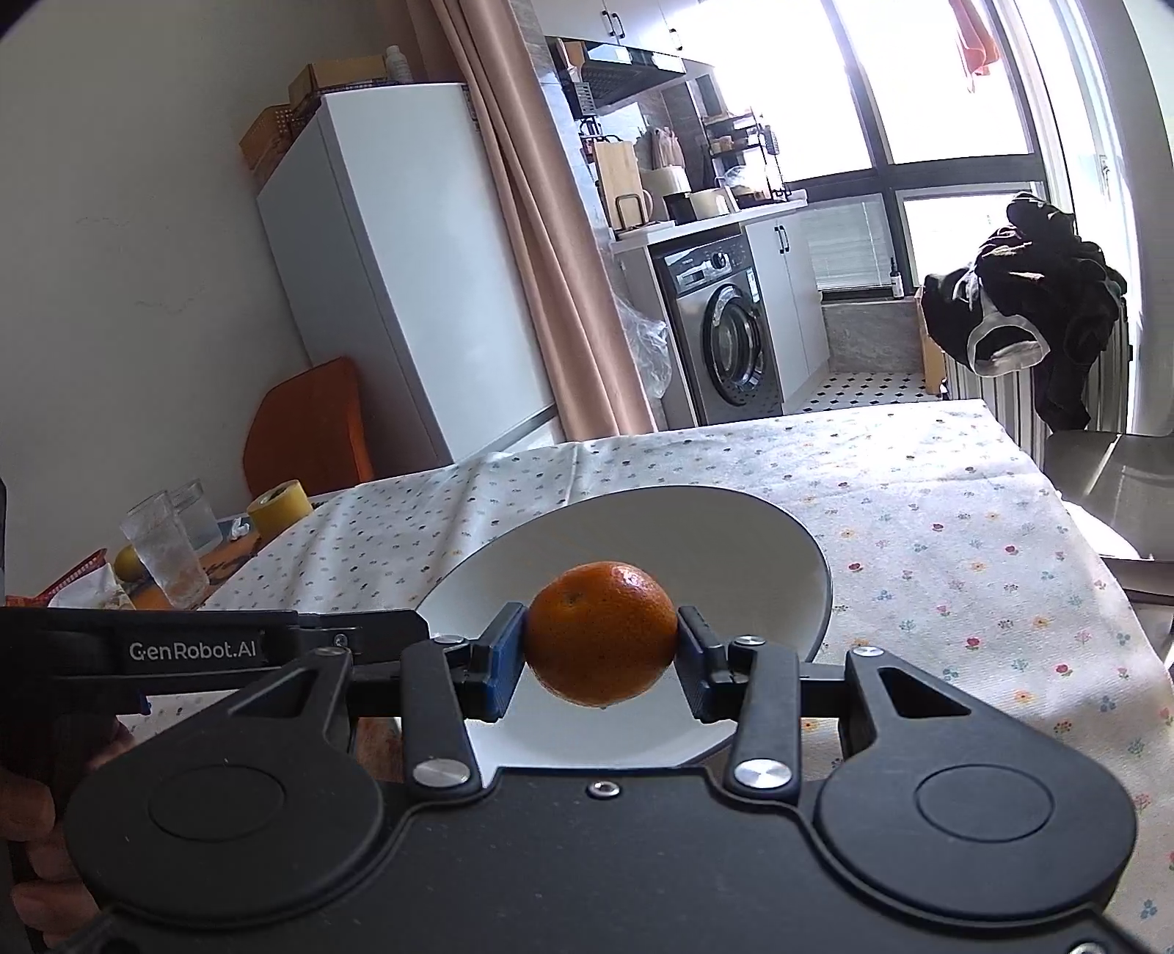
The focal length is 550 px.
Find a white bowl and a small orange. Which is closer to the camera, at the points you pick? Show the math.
White bowl: at (727, 555), depth ≈ 27.6 cm
Small orange: at (601, 627), depth ≈ 12.3 cm
Comparison: 12.3 < 27.6
Answer: small orange
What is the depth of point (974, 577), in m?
0.220
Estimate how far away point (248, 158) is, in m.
1.061
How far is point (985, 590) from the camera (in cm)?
21.0
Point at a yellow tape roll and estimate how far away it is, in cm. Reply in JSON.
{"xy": [279, 508], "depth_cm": 57.4}
